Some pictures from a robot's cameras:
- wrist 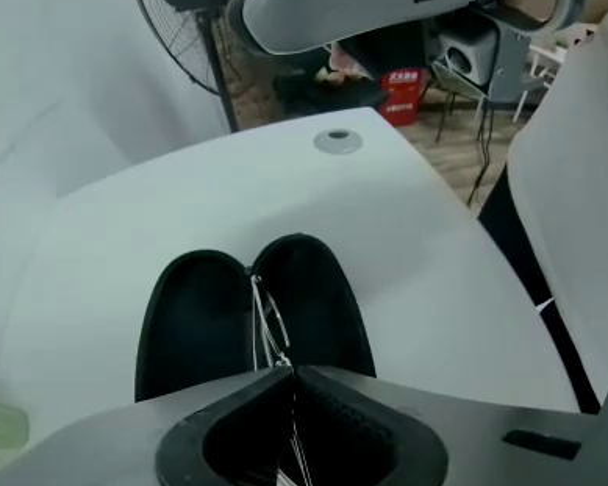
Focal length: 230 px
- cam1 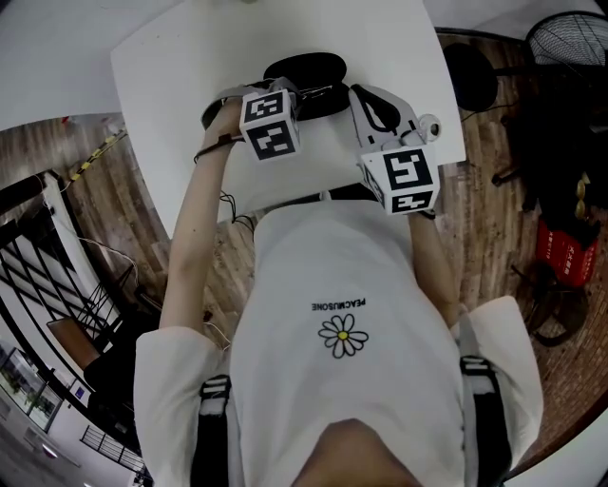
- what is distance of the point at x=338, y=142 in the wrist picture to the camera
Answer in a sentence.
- From the lens, the point at x=338, y=142 in the wrist picture is about 31 cm away.
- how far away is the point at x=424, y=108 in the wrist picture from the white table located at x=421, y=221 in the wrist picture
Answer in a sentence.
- The Euclidean distance from the white table located at x=421, y=221 in the wrist picture to the point at x=424, y=108 in the wrist picture measures 194 cm.
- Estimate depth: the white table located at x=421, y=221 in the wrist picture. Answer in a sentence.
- The estimated depth of the white table located at x=421, y=221 in the wrist picture from the camera is 22 cm.
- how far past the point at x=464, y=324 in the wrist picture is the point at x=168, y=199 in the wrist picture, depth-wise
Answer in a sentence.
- Depth-wise, the point at x=168, y=199 in the wrist picture exceeds the point at x=464, y=324 in the wrist picture by 12 cm.
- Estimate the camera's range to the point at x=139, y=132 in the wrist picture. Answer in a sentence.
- From the lens, the point at x=139, y=132 in the wrist picture is about 68 cm away.
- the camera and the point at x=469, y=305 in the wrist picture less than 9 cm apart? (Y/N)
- N.
